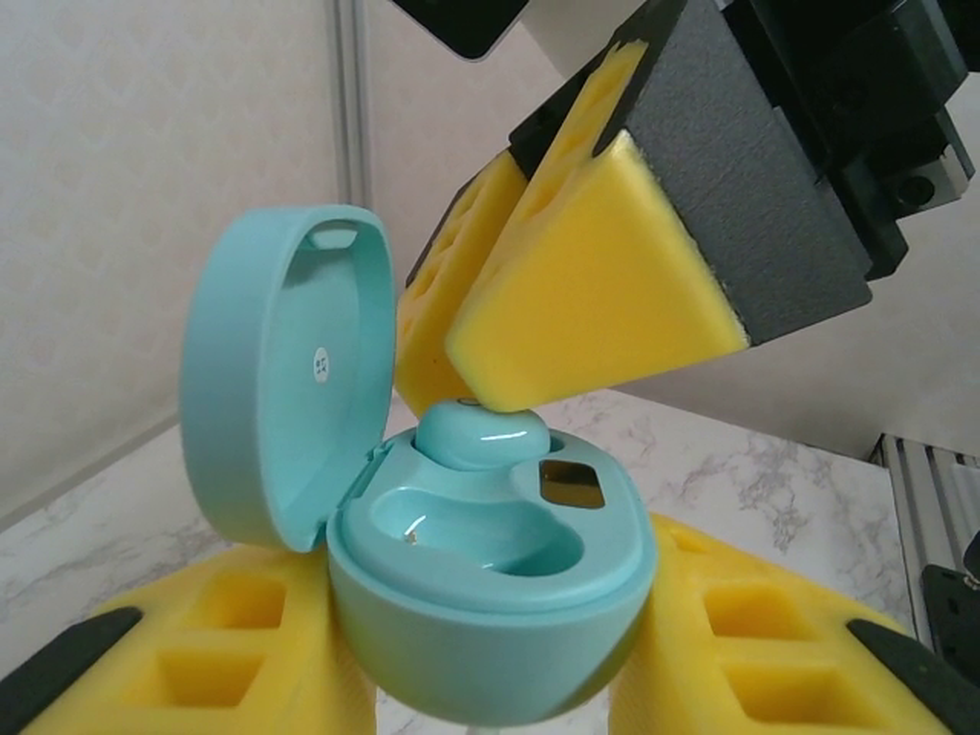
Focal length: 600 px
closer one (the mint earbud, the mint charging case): the mint charging case
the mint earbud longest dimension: 0.020 m
